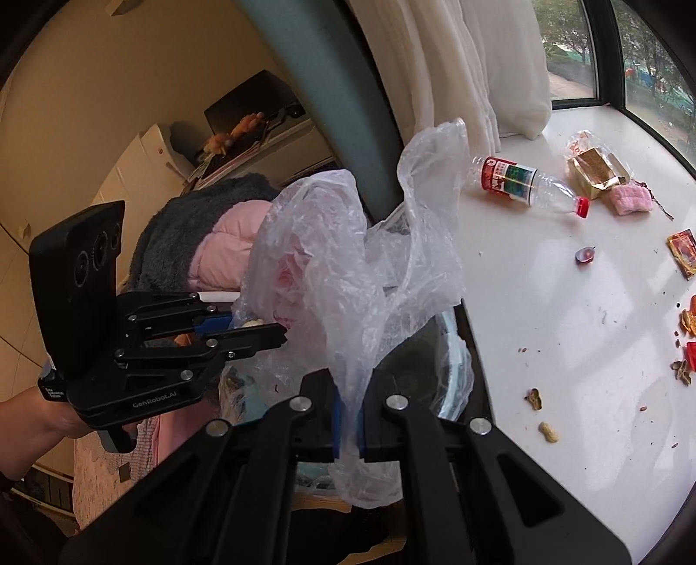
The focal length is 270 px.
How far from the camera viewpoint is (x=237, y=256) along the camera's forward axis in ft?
1.312

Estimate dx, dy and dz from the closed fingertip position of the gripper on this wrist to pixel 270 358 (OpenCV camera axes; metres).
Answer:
(-0.049, 0.009, 0.032)

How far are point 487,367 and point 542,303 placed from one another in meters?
0.112

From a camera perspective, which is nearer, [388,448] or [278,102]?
[388,448]

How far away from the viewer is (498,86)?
13.48 inches

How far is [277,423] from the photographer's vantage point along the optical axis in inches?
2.69

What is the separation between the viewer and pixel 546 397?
0.211 meters

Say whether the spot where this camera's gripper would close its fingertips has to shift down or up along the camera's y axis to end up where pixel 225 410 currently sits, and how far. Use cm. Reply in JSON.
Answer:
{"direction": "down", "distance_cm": 10.1}

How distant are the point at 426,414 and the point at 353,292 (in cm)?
4.6

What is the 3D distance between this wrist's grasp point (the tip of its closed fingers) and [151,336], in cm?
14.2

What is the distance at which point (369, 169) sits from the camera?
520 millimetres

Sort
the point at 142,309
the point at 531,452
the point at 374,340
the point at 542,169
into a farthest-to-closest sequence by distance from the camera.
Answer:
the point at 542,169 > the point at 531,452 > the point at 142,309 > the point at 374,340

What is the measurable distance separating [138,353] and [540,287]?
1.332 feet

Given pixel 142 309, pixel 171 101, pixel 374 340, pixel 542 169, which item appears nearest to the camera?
pixel 374 340

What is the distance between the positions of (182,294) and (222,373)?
0.147 meters

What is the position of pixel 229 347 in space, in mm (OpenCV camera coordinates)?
(-67, 35, 141)

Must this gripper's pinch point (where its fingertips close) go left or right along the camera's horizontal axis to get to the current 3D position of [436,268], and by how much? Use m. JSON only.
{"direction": "right", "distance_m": 0.039}

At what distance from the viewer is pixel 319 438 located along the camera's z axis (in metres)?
0.067

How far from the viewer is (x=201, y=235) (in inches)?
16.57

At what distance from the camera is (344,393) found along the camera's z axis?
83 millimetres

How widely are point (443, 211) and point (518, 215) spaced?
328mm

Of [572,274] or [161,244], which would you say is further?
[161,244]

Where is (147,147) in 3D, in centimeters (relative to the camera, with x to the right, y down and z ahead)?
(-87.2, -61.7, 80.6)

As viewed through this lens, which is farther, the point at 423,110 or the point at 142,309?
the point at 423,110

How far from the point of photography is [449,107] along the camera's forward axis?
36.0 cm

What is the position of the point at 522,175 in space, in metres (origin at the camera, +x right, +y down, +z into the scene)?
(0.268, -0.170, 0.311)

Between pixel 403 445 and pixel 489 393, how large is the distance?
245 millimetres
